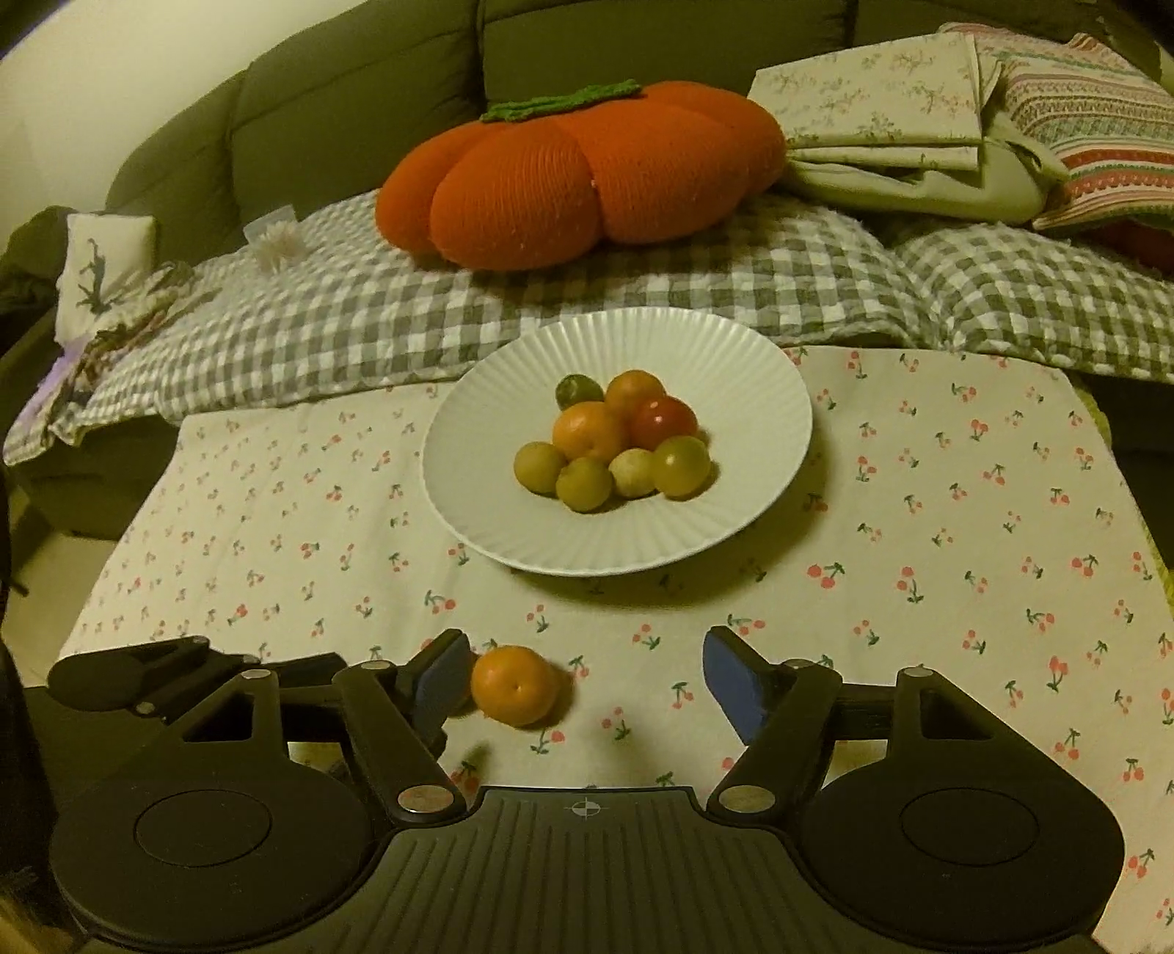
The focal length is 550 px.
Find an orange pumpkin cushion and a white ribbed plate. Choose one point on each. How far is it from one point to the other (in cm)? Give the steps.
Orange pumpkin cushion: pixel (579, 175), depth ~ 32.1 cm
White ribbed plate: pixel (478, 514), depth ~ 26.8 cm
Difference across the image ~ 23.2 cm
Depth difference = 32.1 - 26.8 = 5.3 cm
Distance = sqrt(difference across the image**2 + depth difference**2) = sqrt(23.2**2 + 5.3**2) = 23.8 cm
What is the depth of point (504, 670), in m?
0.21
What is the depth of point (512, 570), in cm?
28.0
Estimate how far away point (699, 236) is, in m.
0.39
